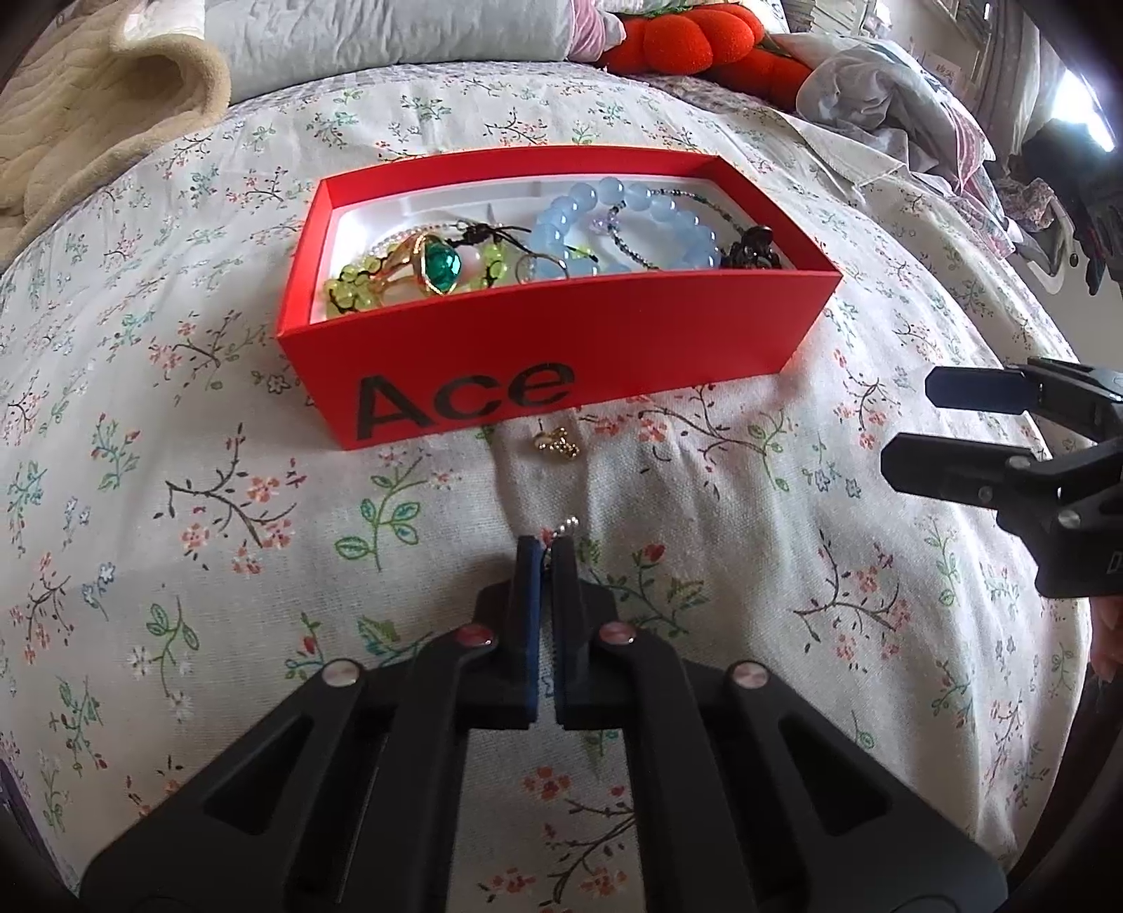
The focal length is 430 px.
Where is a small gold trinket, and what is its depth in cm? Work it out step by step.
Location: (557, 442)
Edge pixels: (536, 434), (578, 447)
Size in pixels = √((578 − 536)² + (447 − 434)²) = 44 px
Physical size ≈ 1.4 cm
Depth = focal length × physical size / size in pixels = 430 × 1.4 / 44 = 13.7 cm
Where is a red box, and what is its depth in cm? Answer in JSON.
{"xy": [561, 337], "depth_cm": 11.6}
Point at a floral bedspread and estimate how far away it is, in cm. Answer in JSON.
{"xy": [210, 491], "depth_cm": 11.3}
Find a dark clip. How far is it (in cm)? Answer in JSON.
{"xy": [751, 253], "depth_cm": 12.7}
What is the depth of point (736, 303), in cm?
11.9
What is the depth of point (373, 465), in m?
0.13
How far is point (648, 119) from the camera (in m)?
0.33
